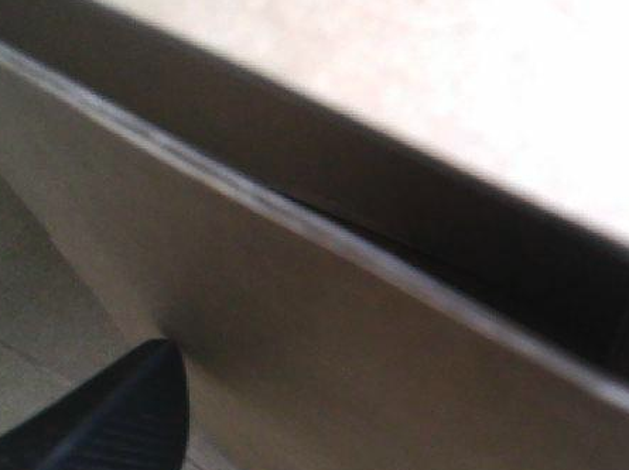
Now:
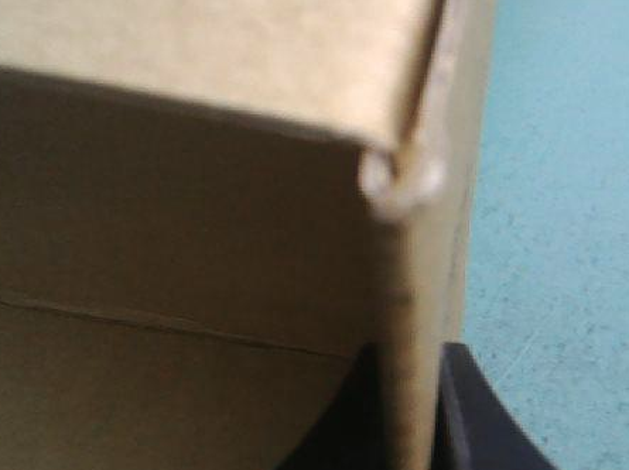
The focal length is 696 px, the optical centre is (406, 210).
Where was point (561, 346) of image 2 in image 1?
out of view
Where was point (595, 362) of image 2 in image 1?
out of view
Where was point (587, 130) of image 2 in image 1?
out of view
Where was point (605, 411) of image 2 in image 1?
out of view
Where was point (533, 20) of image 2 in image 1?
out of view
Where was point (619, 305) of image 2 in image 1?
out of view
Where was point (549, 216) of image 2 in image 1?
out of view
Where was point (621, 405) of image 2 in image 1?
out of view
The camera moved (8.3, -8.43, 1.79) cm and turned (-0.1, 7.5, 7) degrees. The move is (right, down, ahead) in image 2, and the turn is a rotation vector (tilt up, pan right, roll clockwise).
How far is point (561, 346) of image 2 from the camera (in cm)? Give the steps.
In image 1: out of view, so can't triangulate
Estimated depth ≈ 27.6 cm
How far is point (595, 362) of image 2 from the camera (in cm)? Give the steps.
In image 1: out of view, so can't triangulate
Estimated depth ≈ 27.4 cm
